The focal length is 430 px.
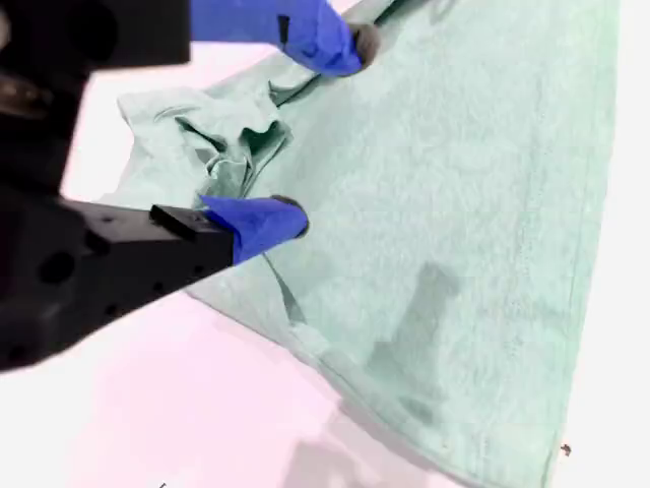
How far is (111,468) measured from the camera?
0.238 m

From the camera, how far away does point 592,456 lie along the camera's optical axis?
0.120 meters

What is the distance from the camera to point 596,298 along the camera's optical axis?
0.421 ft

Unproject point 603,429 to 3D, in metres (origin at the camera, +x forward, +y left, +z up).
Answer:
(0.121, -0.069, -0.058)

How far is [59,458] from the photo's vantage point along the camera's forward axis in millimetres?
269

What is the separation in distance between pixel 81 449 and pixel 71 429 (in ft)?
0.064

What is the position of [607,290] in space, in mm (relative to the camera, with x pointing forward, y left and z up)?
(129, -75, -18)

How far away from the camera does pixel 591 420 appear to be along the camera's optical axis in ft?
0.403

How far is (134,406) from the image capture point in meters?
0.243

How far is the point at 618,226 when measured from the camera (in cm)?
13.2

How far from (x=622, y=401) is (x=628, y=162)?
7.6 cm

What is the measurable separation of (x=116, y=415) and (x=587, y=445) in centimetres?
23.8

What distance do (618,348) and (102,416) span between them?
26.6 centimetres

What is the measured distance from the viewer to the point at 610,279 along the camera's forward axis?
130 mm

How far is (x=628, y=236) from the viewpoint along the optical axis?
0.131 m

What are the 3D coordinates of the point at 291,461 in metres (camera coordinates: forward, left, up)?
(0.176, 0.022, -0.098)
